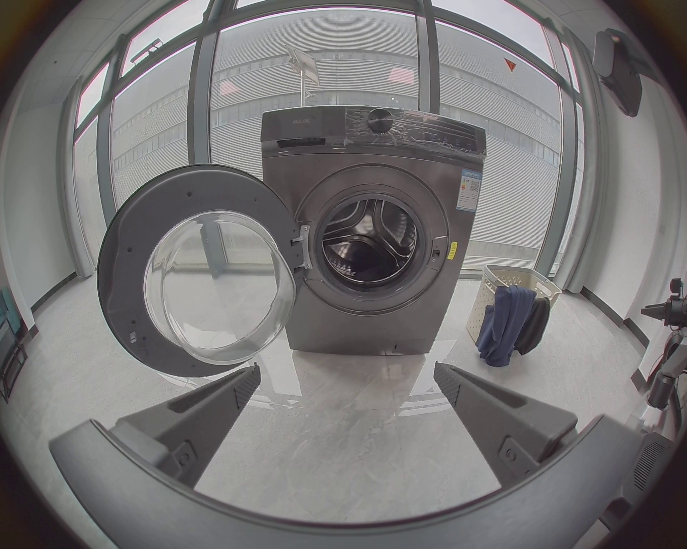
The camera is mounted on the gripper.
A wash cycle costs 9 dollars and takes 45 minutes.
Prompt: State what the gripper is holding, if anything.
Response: The gripper is not holding anything.

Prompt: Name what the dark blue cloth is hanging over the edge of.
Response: a light-coloured basket

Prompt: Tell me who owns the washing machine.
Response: I can't tell who owns the washing machine from the photo.

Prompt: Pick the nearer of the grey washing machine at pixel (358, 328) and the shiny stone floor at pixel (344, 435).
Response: the shiny stone floor

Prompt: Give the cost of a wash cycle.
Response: 9 dollars

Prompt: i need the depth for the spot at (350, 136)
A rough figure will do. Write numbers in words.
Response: thirty-seven centimetres

